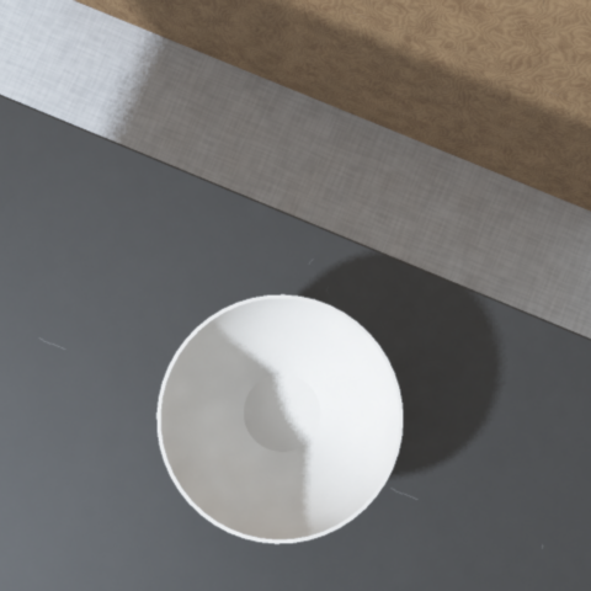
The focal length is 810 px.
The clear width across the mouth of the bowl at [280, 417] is 6.5 inches.
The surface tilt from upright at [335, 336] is 28°.
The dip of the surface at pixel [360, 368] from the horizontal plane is 60°.
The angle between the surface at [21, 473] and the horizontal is 0°.
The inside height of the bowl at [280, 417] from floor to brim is 3.4 inches.
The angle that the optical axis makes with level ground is 84°.
